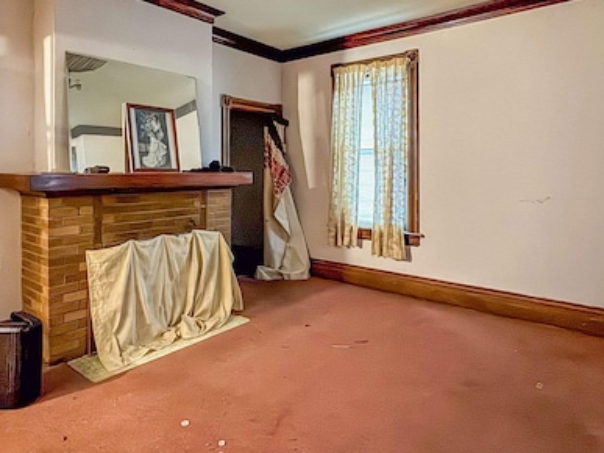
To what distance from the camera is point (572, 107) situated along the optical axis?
3378 mm

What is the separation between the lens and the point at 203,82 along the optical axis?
3.57m

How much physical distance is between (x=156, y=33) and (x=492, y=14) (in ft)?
9.46

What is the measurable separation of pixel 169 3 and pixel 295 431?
320cm

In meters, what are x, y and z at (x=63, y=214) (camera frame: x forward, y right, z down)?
(2.55, -1.55, -0.08)

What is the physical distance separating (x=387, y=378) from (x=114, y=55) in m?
2.90

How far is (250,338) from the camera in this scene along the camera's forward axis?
315 cm

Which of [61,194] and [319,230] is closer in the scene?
[61,194]

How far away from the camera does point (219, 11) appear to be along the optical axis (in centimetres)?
357

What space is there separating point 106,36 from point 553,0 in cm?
350

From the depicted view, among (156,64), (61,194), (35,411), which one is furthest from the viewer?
(156,64)

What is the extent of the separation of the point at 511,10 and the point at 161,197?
333 cm

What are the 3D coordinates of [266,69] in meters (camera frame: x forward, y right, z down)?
(4.74, -0.44, -1.88)

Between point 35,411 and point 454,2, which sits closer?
point 35,411

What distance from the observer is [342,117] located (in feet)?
14.7

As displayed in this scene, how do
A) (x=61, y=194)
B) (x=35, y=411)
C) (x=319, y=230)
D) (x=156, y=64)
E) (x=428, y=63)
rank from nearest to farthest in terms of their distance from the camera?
(x=35, y=411) < (x=61, y=194) < (x=156, y=64) < (x=428, y=63) < (x=319, y=230)

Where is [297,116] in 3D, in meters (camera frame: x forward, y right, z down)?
(4.91, -0.08, -1.35)

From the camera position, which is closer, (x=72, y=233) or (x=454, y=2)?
(x=72, y=233)

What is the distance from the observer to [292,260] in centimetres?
488

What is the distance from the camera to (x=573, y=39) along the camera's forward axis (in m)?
3.31

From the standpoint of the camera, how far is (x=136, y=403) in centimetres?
224

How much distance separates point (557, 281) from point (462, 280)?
2.42ft

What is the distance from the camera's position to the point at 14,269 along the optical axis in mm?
2781
